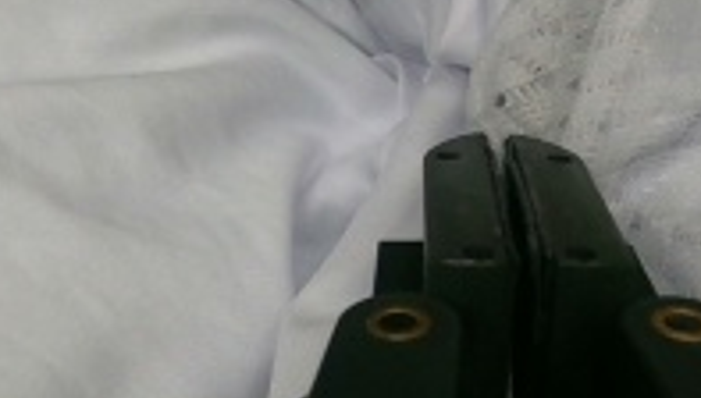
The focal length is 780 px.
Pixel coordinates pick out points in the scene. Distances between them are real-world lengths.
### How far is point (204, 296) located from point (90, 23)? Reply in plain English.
Going straight from point (204, 296) to point (90, 23) covers 7.6 centimeters.

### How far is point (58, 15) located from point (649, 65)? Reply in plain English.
Going straight from point (58, 15) to point (649, 65) covers 14.8 centimeters.

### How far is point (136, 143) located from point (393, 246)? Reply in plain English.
Going straight from point (136, 143) to point (393, 246) covers 11.6 centimeters.

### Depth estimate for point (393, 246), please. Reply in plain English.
The z-distance from the camera to point (393, 246) is 9.8 centimeters.

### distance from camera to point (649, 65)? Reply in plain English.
Point (649, 65) appears at a camera distance of 17.8 centimeters.

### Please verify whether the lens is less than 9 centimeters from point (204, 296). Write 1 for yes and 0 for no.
0

